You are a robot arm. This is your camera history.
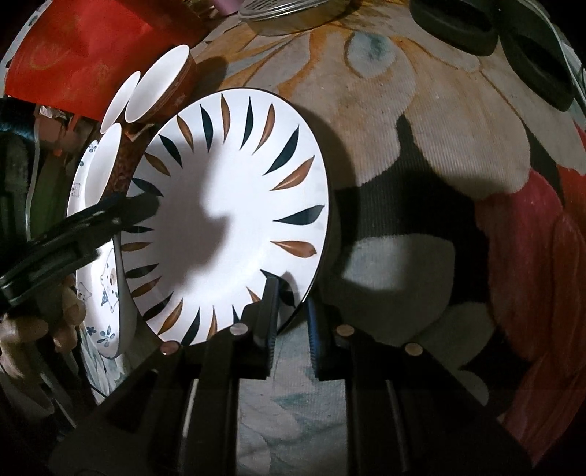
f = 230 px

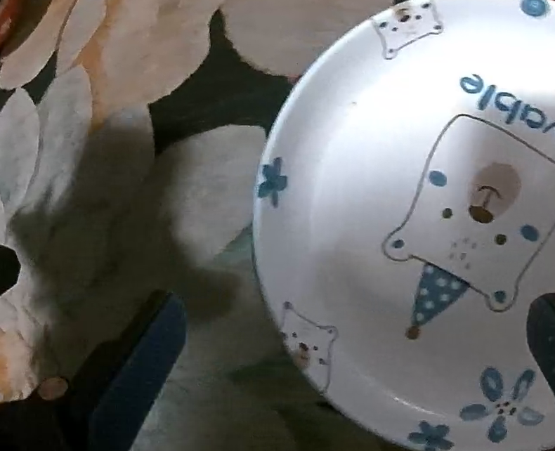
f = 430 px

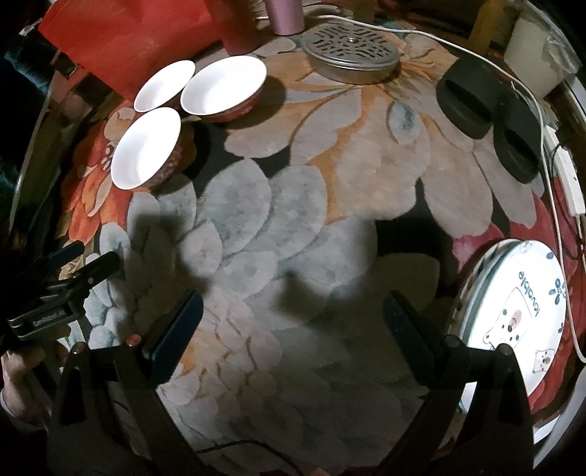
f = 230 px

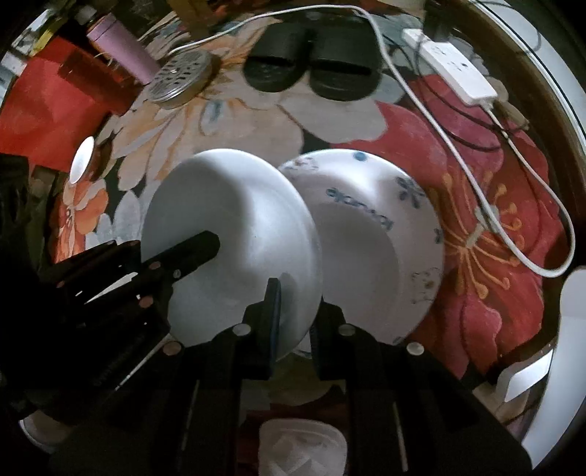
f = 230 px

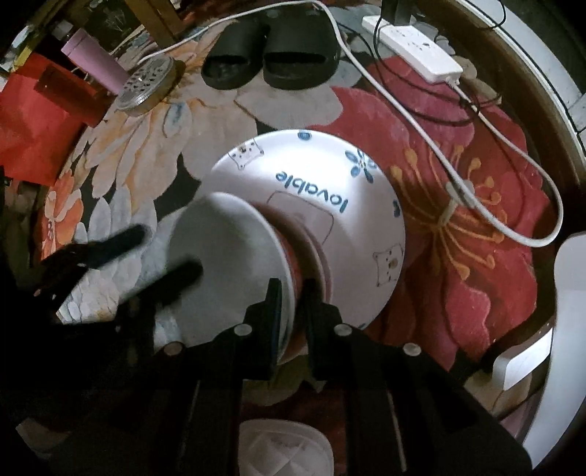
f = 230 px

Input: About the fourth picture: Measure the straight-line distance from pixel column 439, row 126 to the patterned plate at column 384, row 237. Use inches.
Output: I get 7.4 inches.
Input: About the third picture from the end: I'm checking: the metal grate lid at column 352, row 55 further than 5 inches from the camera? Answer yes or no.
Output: Yes.
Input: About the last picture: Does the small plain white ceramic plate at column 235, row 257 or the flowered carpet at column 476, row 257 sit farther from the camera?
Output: The flowered carpet is farther.
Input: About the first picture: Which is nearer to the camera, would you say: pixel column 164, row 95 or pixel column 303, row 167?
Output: Pixel column 303, row 167 is in front.
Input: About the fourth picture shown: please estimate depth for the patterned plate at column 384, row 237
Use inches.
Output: Maybe 7.7 inches.
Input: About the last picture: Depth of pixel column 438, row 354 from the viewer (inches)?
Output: I'd say 7.2 inches.
